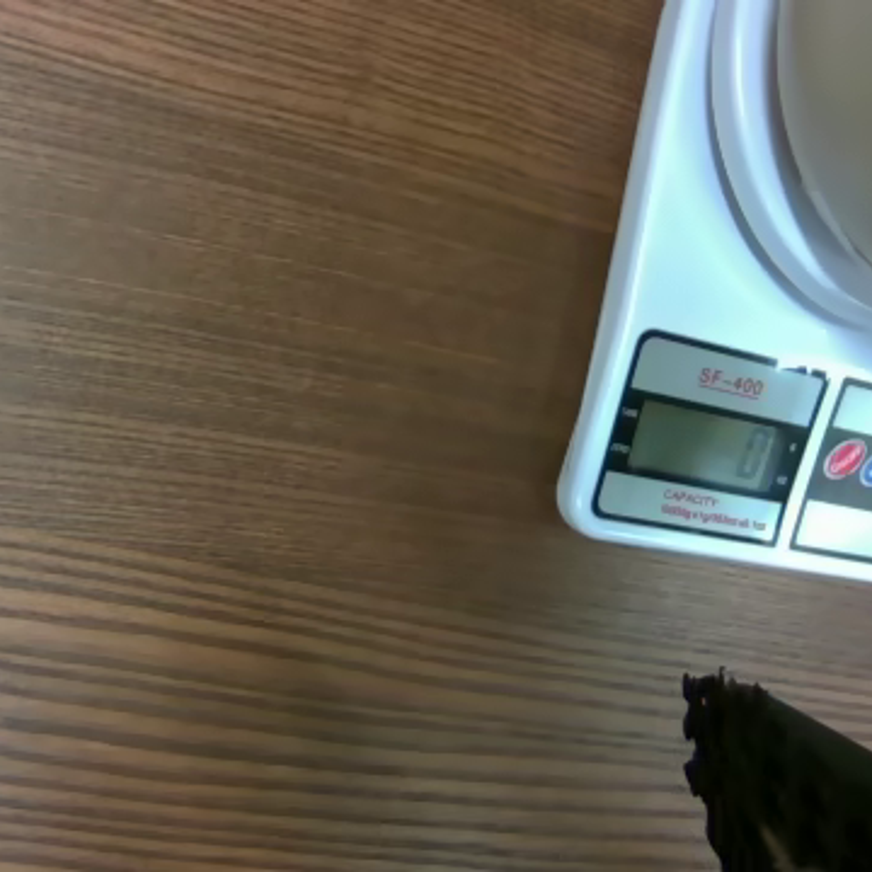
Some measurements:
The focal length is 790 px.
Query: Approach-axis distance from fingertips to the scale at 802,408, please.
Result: 14.4 cm
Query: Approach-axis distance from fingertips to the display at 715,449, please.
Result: 13.5 cm
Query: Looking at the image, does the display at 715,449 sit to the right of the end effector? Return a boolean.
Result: true
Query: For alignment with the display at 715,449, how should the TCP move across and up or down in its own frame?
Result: right 11.0 cm, then down 3.2 cm
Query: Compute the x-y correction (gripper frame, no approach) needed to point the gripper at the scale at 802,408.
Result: right 13.9 cm, then down 2.3 cm
